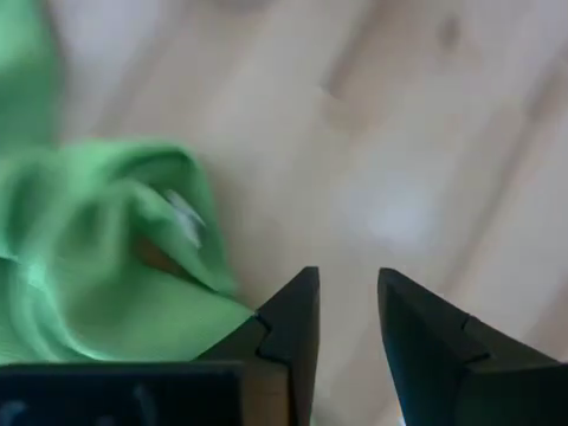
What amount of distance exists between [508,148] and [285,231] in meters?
0.136

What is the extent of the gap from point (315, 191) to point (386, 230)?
46 millimetres

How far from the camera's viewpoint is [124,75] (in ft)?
0.732

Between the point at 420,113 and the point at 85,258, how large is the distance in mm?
187

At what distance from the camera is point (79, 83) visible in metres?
0.224

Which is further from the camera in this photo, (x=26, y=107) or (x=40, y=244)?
(x=26, y=107)

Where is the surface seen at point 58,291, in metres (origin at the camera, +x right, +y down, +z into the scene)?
(-0.095, 0.033, 0.168)

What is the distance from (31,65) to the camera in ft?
0.692

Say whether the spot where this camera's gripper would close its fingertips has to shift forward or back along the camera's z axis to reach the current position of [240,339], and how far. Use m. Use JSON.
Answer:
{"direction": "back", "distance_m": 0.043}

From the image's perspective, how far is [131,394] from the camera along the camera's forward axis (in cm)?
3.6

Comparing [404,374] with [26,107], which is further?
[26,107]

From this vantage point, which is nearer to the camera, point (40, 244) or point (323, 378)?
point (40, 244)

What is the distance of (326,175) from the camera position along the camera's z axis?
8.49 inches

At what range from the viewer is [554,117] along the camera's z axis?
0.209 metres

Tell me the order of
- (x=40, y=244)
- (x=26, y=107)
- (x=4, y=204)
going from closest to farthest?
(x=40, y=244) < (x=4, y=204) < (x=26, y=107)

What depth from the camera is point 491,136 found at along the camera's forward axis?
0.211 m

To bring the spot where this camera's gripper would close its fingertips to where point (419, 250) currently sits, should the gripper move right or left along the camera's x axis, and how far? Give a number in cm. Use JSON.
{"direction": "right", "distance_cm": 5.8}

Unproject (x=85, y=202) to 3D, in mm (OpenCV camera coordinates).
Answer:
(-92, -5, 186)

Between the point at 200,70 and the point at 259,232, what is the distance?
0.098m

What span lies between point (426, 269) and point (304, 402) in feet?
0.513

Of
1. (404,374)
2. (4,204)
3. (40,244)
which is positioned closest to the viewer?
(404,374)

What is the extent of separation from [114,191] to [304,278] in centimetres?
13.0

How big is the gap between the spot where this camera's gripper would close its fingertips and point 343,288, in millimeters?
109

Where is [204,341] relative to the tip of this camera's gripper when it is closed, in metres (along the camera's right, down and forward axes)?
(-0.057, 0.042, 0.078)

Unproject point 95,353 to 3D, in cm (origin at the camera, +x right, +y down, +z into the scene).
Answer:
(-8.1, 6.0, 17.0)

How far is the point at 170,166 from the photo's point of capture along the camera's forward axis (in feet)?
0.665

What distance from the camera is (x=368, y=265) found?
213mm
